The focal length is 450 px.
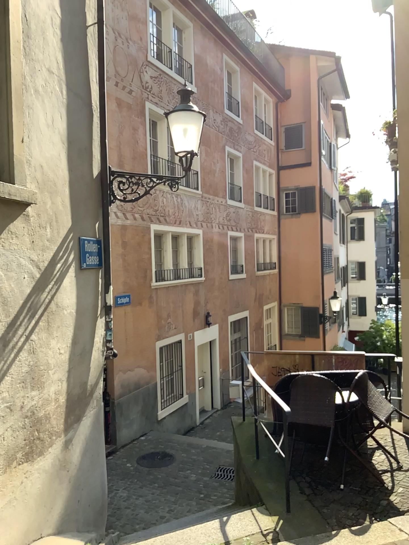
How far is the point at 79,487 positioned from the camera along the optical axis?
449 cm

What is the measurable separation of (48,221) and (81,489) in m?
2.73

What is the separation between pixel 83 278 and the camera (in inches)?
173

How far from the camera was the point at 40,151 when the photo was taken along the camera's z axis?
3.61 meters

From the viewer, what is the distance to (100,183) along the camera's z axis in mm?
4785

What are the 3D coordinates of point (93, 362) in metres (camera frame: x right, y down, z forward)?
(-1.15, 0.94, 4.70)

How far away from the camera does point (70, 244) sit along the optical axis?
163 inches

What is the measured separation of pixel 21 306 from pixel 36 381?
638mm

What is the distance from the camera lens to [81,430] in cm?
445

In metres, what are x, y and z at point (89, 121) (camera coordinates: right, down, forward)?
(-1.18, -1.52, 4.61)

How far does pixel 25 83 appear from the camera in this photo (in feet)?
11.3

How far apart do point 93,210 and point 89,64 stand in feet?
4.94

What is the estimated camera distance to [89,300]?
4.56m

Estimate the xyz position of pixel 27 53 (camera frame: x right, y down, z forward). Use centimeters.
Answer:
(-138, -169, 351)

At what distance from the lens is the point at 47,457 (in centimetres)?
371
